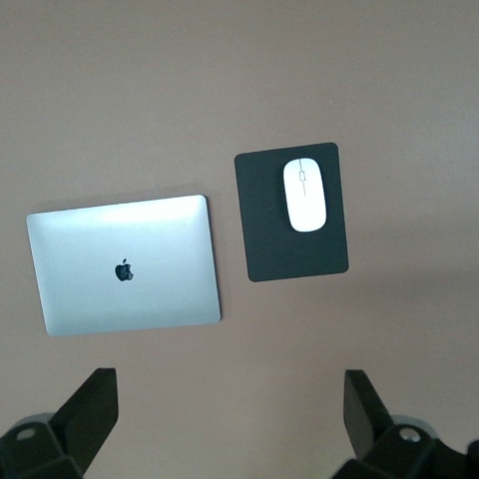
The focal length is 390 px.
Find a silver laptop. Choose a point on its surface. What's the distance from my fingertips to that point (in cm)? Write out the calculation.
Where the fingertips would meet: pixel (230, 390), depth ≈ 16.4 cm
Silver laptop: pixel (126, 266), depth ≈ 63.9 cm
Forward = object depth - fingertip depth = 63.9 - 16.4 = 47.5 cm
Right of the fingertips ≈ -20.2 cm
Down from the fingertips ≈ -2.4 cm
Straight-line distance = √(forward² + right² + down²) = √(47.5² + (-20.2)² + (-2.4)²) = 51.7 cm
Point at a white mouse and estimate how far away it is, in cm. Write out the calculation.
Position in the image: (301, 174)
Edge pixels: (299, 158), (310, 230)
Size in pixels = √((310 - 299)² + (230 - 158)²) = 73 px
Actual size ≈ 11.2 cm
Distance = focal length × actual size / size in pixels = 390 × 11.2 / 73 = 59.8 cm
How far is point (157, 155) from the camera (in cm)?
62.3
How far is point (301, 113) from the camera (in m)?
0.603
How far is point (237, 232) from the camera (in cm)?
63.2
